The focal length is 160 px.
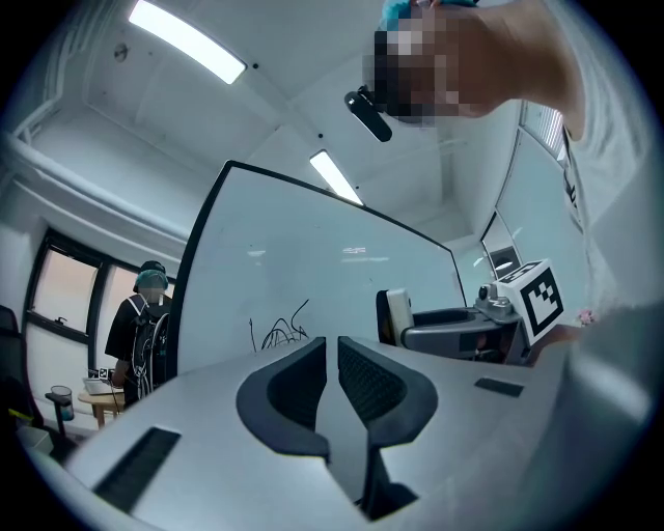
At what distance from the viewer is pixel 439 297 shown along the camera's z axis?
592 mm

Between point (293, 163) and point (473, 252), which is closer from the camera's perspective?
point (293, 163)

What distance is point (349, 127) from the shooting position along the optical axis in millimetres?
1542

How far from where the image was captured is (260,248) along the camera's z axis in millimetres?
300

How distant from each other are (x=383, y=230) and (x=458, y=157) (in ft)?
9.227

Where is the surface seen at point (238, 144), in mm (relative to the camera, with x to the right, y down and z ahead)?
(-1149, -1471, 1473)

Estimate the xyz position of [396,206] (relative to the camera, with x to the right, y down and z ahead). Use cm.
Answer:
(129.2, -114.6, 288.7)

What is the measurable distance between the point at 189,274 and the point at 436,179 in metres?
3.245

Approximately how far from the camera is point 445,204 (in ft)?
9.203

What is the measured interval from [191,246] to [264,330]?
0.665 feet

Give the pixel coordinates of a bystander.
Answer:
[142,330]

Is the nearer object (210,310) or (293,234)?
(210,310)

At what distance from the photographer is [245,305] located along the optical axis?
25.0cm

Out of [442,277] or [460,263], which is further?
[460,263]

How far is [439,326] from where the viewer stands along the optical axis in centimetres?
14.1

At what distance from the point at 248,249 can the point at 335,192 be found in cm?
179.6

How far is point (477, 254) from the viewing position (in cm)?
222.8

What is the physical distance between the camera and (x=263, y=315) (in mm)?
258
